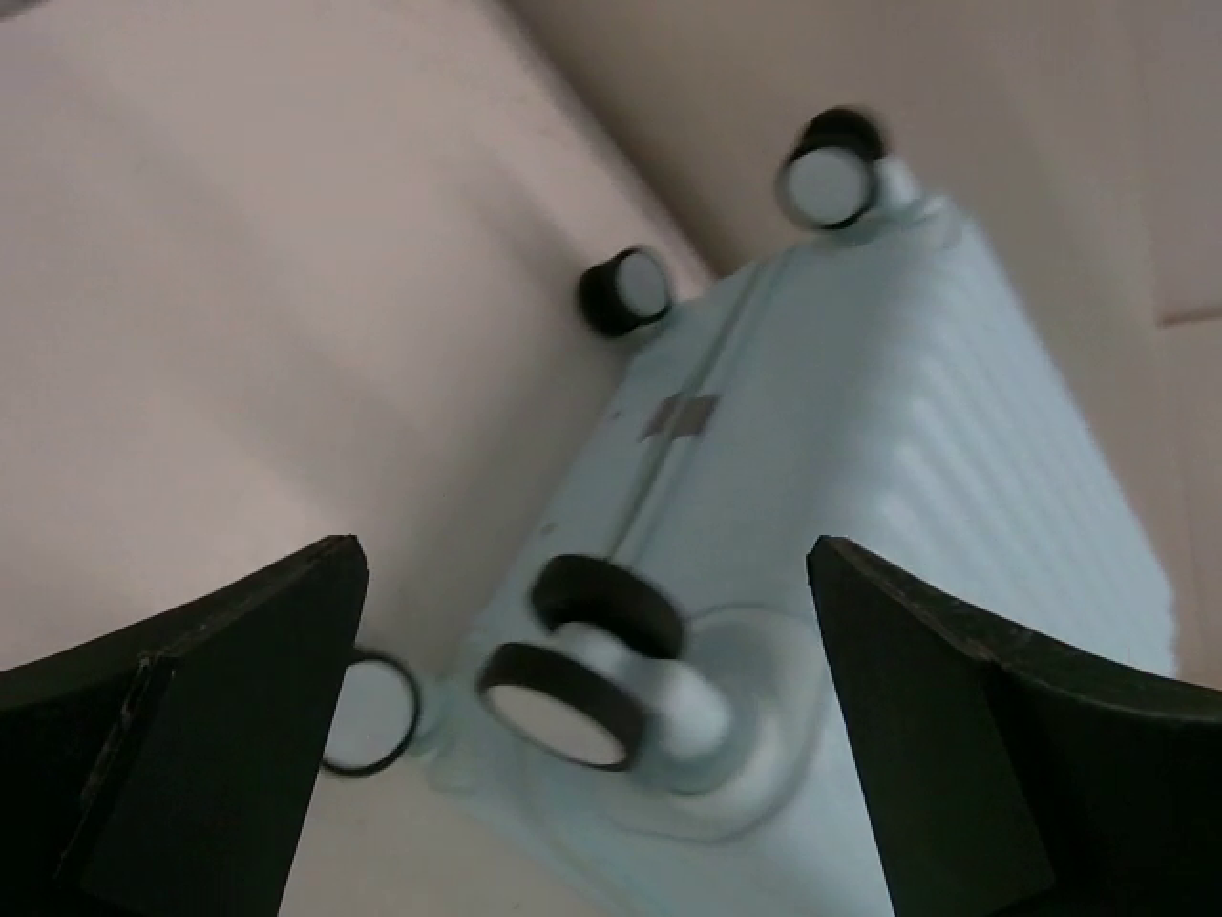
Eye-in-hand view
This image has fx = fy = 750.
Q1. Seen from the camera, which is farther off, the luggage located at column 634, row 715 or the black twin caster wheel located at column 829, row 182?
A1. The black twin caster wheel.

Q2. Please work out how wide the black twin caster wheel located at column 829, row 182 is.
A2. 4.9 centimetres.

